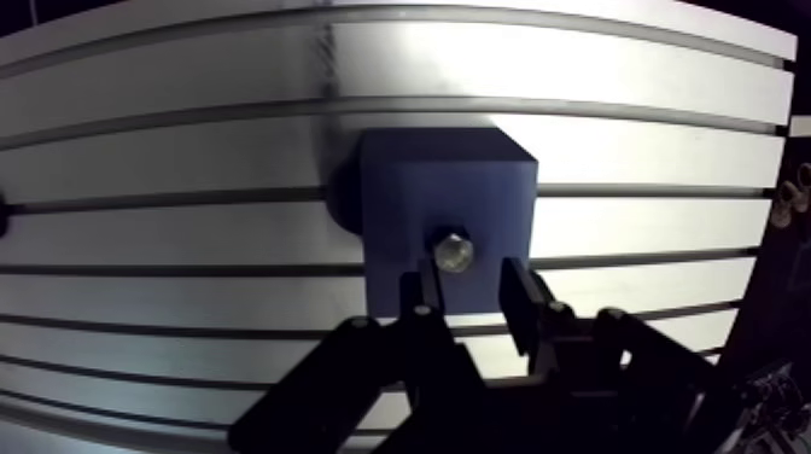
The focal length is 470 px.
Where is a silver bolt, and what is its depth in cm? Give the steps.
Position in the image: (454, 248)
Edge pixels: (435, 245), (471, 263)
Span in pixels = sqrt((471 - 435)^2 + (263 - 245)^2) = 40 px
True span ≈ 1.7 cm
Distance from the camera = focal length * true span / span in pixels = 470 * 1.7 / 40 = 20.0 cm
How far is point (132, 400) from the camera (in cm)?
33.3
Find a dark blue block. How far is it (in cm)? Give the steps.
Position in the image: (445, 176)
Edge pixels: (362, 223), (531, 218)
Span in pixels = sqrt((531 - 362)^2 + (223 - 218)^2) = 169 px
True span ≈ 7.2 cm
Distance from the camera = focal length * true span / span in pixels = 470 * 7.2 / 169 = 20.0 cm
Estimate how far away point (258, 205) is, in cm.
26.4
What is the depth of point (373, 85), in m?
0.237
